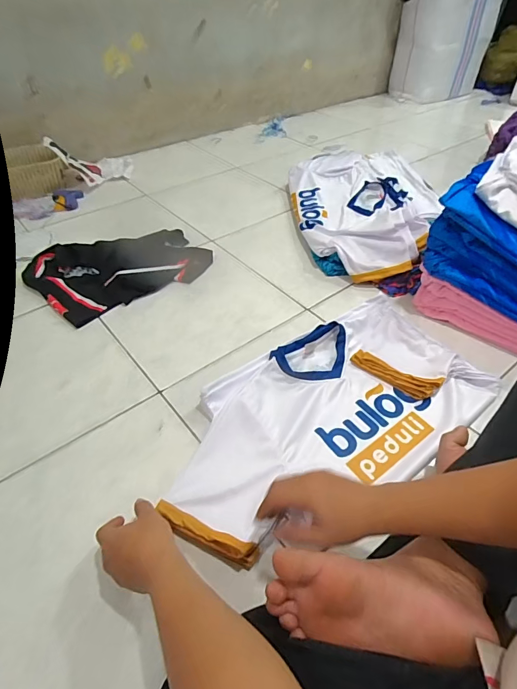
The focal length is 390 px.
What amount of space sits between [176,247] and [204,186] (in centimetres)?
47.4

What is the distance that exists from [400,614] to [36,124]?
186.0 cm

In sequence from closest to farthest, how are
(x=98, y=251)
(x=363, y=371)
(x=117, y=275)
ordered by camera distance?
(x=363, y=371)
(x=117, y=275)
(x=98, y=251)

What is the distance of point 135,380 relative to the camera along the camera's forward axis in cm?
79.1

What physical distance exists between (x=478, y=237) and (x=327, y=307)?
34.8 cm

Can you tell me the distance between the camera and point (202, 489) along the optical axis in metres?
0.598

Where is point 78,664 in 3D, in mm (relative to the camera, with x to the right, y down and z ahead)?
(-214, 381, 467)

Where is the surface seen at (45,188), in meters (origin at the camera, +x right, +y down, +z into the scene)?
(-0.770, -0.566, 1.422)

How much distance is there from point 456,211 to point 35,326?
0.941m

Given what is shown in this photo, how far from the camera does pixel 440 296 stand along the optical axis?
894mm

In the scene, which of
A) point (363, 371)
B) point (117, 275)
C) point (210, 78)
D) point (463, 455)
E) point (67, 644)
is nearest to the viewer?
point (67, 644)

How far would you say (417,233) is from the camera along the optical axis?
98.5 centimetres

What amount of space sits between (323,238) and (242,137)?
1174 millimetres

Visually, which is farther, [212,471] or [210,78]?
[210,78]

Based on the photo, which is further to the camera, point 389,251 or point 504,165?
point 389,251

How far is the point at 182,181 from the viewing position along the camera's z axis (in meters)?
1.566

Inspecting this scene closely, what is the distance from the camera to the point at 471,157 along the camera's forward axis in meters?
1.803

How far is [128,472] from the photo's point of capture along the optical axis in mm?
629

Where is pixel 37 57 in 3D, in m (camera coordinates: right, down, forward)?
(-0.765, -0.995, 1.360)

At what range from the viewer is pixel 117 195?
56.70 inches

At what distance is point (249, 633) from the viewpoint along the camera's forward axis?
350mm

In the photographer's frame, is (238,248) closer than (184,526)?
No

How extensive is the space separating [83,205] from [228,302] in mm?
779
